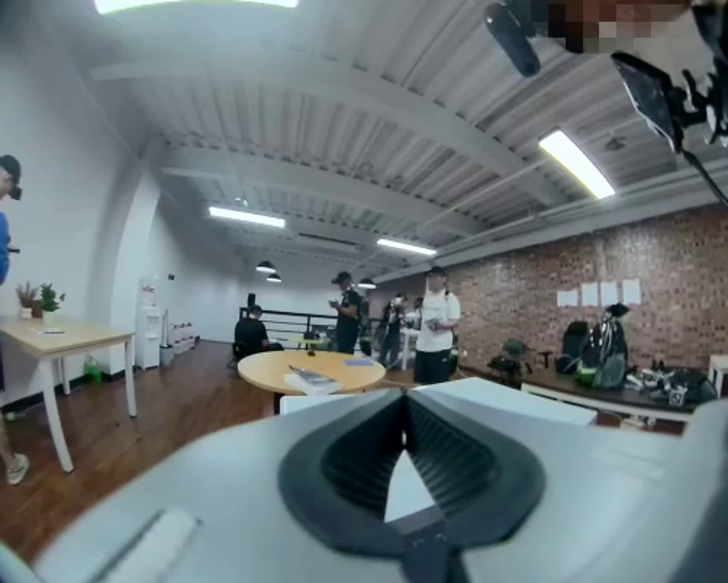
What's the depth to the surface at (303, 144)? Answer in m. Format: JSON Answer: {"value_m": 2.206}
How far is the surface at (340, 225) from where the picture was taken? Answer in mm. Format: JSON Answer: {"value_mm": 4552}
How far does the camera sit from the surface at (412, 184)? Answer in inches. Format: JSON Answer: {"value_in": 110.5}
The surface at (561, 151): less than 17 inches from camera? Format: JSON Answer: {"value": false}
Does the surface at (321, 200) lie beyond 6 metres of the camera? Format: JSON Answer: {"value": false}
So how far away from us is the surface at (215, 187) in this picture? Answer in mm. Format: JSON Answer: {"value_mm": 3159}
